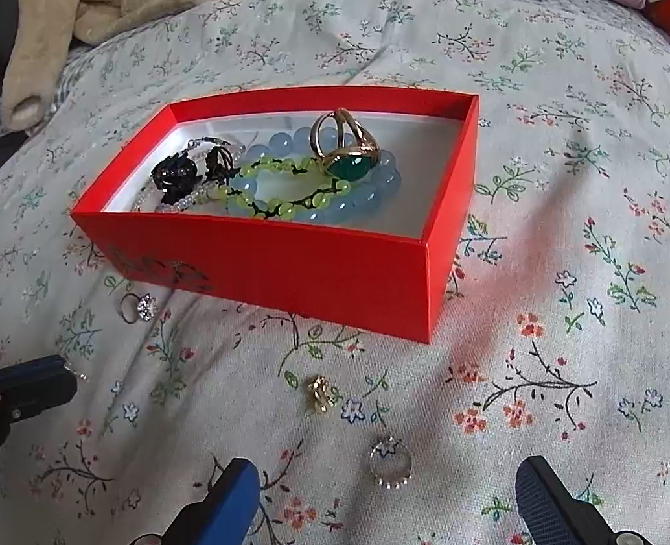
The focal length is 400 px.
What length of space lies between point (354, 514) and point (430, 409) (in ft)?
0.15

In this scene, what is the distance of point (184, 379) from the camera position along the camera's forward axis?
0.16 metres

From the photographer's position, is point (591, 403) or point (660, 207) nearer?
point (591, 403)

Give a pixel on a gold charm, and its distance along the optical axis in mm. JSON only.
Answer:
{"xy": [321, 394], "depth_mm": 143}

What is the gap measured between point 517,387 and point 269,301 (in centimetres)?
10.5

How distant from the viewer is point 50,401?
0.15 meters

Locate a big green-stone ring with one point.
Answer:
[352, 151]

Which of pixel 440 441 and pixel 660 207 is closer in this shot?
pixel 440 441

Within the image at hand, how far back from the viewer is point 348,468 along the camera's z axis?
0.414 ft

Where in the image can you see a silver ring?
(391, 462)

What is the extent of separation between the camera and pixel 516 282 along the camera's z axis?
0.16m

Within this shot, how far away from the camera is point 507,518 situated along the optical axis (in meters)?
0.10

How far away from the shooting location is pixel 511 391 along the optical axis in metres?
0.13

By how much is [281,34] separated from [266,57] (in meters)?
0.04

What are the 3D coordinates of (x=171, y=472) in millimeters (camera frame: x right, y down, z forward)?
(-66, 73, 132)

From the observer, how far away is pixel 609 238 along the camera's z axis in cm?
16.3

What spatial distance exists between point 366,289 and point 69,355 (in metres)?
0.17

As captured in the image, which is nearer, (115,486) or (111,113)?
(115,486)

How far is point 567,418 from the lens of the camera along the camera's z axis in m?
0.12

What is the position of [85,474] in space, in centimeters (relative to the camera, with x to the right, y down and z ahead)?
(-12.1, 8.4, 14.3)
